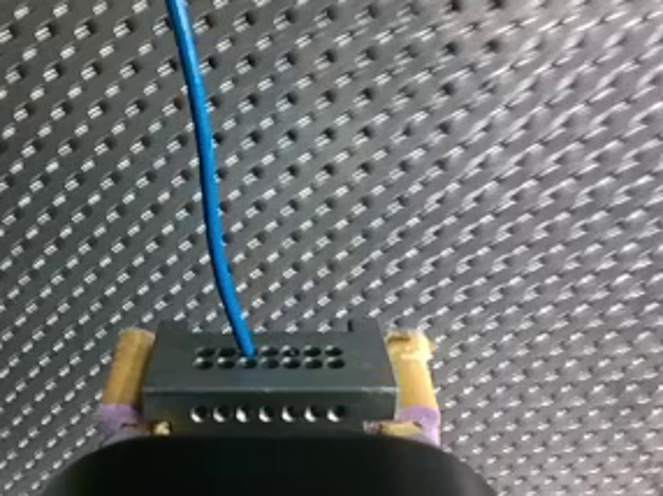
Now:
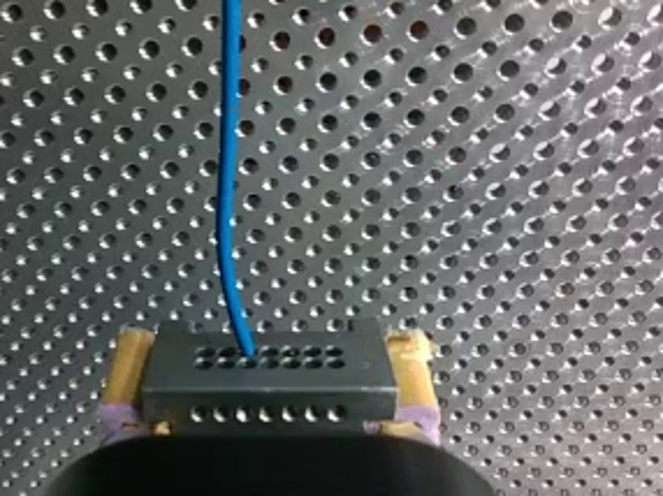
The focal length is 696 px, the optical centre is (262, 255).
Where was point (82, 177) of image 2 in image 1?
[39, 218]
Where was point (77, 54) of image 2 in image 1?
[37, 113]
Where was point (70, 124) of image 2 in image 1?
[30, 172]
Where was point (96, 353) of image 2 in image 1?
[50, 379]
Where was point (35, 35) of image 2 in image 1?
[1, 96]
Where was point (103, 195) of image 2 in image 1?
[58, 235]
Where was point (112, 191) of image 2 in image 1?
[66, 231]
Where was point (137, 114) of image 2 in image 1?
[89, 164]
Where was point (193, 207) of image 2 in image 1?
[138, 246]
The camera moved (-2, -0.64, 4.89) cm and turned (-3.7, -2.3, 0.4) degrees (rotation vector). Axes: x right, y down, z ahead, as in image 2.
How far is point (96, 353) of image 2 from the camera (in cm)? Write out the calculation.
Same point in image 1: (50, 379)
Lens distortion: small
Corrected for the turn = (50, 379) rotated by (3.7, 2.3, -0.4) degrees = (83, 333)
Shift in y = 333 - 353 = -20 px
Pixels from centre = 333 - 255 = 78 px
Depth = (focal length · move down - pixels from centre · move ahead) / shift = (696 · (-0.64) - 78 · 4.89) / (-20) = (-445.44 - 381.42) / (-20) = -826.86 / (-20) = 41.3 cm
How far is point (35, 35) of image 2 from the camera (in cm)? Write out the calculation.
Same point in image 1: (1, 96)
Lens distortion: small
Corrected for the turn = (1, 96) rotated by (3.7, 2.3, -0.4) degrees = (27, 52)
Shift in y = 52 - 35 = 17 px
Pixels from centre = 52 - 255 = -203 px
Depth = (focal length · move down - pixels from centre · move ahead) / shift = (696 · (-0.64) - (-203) · 4.89) / 17 = (-445.44 - (-992.67)) / 17 = 547.23 / 17 = 32.2 cm
